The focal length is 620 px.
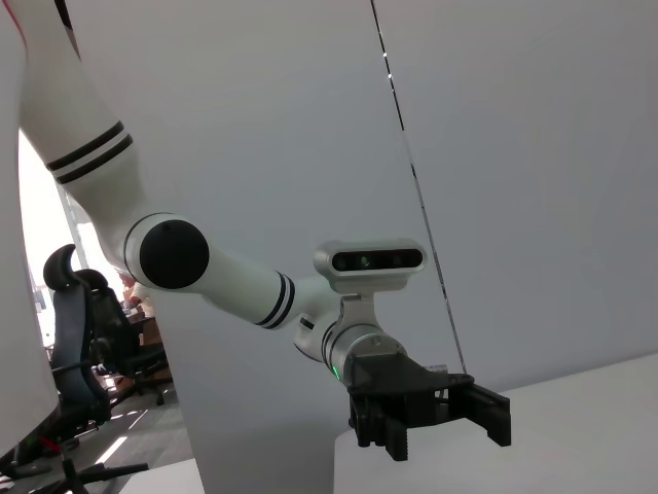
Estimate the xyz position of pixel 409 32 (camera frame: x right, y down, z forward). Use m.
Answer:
(0.098, -0.289, 0.838)

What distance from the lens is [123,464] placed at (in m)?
3.10

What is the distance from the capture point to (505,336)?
0.88 metres

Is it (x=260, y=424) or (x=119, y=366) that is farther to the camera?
(x=119, y=366)

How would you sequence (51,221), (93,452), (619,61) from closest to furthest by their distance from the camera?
(619,61) → (93,452) → (51,221)

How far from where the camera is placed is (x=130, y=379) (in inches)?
174.73

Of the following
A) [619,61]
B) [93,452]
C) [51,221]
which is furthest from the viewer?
[51,221]

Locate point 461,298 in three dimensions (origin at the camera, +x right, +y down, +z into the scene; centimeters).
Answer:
(17.7, 7.2, 88.3)

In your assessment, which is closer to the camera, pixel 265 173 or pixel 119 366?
pixel 265 173

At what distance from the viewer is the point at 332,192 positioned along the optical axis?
86.6cm

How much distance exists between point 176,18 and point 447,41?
36.5cm

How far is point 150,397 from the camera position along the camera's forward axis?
14.239 ft

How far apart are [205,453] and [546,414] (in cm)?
48.4

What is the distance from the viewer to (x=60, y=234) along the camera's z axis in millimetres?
4150

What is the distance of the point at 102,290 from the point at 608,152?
378.3 cm

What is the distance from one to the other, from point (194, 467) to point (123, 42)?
91.8cm

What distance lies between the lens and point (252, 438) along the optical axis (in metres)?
0.91

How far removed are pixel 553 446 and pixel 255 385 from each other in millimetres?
420

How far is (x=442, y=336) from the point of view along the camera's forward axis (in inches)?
35.11

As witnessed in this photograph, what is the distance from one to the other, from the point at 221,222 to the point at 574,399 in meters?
0.52

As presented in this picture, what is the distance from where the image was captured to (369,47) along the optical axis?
83.9cm

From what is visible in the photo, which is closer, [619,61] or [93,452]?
[619,61]

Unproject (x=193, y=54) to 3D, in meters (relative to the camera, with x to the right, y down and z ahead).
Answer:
(-0.192, -0.262, 0.847)
